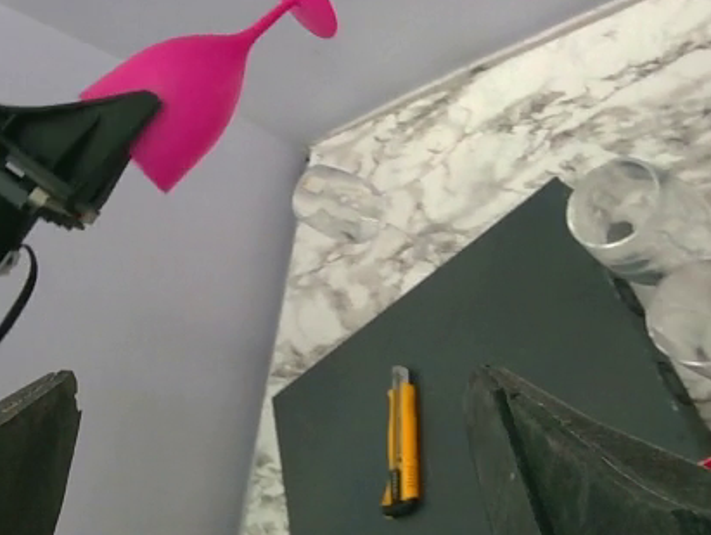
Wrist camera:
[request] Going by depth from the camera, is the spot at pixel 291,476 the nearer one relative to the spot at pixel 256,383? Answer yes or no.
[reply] yes
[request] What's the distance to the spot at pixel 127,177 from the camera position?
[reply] 0.904 metres
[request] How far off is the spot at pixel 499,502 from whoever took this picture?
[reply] 0.130 metres
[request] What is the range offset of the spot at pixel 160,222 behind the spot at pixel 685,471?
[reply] 0.840 metres
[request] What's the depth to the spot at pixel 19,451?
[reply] 0.113 metres
